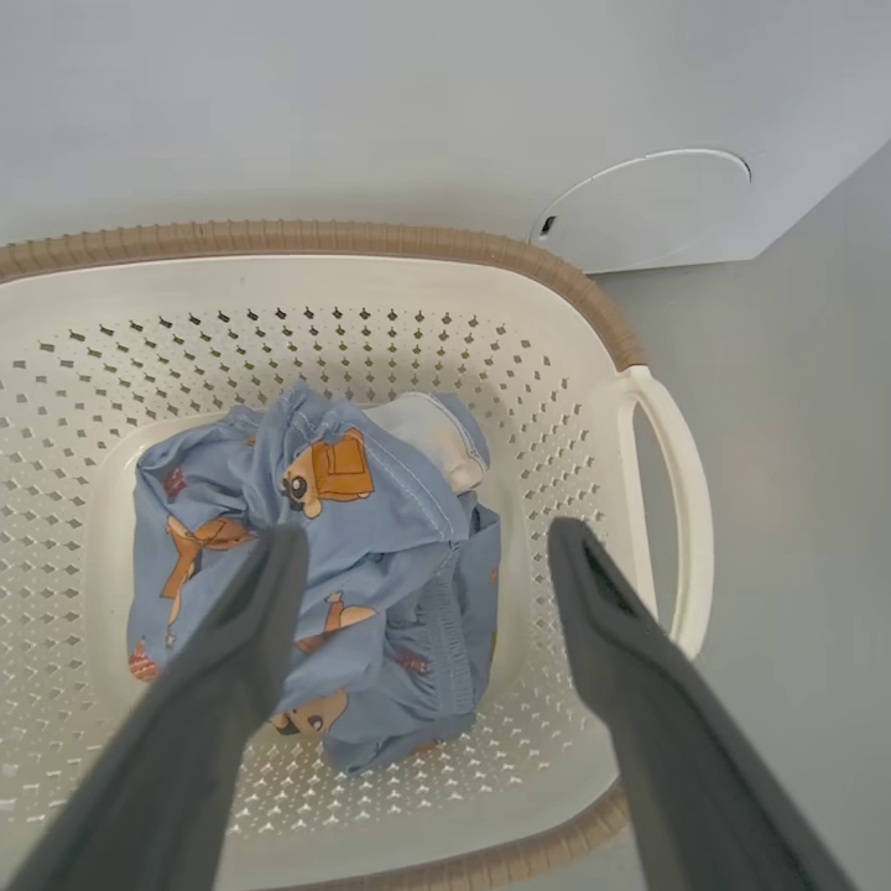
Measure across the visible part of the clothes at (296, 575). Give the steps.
True size ≈ 17.4 cm
Opposite edges: (132, 567), (498, 587)
Apparent size = √((498 - 132)² + (587 - 567)²) = 367 px
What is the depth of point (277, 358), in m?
0.296
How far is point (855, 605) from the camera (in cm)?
36.5
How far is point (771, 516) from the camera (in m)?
0.372
